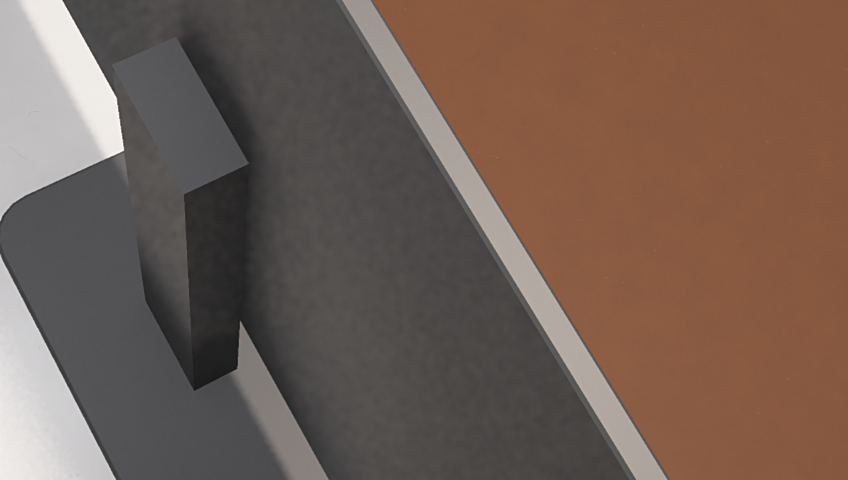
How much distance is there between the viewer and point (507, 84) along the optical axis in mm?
1886

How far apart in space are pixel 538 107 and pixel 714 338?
1.205ft

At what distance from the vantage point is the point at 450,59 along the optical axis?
188.8 centimetres

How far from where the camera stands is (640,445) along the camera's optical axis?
318mm

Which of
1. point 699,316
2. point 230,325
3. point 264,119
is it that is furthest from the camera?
point 699,316

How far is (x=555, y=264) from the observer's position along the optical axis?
1809 mm

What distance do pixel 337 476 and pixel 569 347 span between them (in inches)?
13.34

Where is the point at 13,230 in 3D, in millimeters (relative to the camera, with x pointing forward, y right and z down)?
(769, -215, -5)

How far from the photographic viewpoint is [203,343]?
0.682 meters

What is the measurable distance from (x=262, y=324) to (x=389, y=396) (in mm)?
168

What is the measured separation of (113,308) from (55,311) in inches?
1.16

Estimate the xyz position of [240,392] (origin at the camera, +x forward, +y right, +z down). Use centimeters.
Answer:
(75.6, -9.5, 7.9)

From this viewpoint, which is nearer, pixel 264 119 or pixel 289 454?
pixel 264 119

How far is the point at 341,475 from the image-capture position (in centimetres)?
63.5

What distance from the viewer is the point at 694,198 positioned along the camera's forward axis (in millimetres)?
1865

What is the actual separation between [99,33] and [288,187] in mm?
240

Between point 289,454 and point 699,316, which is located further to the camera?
point 699,316

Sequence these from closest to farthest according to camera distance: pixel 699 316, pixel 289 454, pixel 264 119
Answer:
pixel 264 119 → pixel 289 454 → pixel 699 316

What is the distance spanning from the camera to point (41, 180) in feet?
2.597

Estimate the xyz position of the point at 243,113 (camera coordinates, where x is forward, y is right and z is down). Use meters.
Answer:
(0.488, -0.060, -0.042)

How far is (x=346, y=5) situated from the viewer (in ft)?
1.135

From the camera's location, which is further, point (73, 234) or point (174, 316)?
point (73, 234)

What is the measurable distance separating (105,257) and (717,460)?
113.5cm
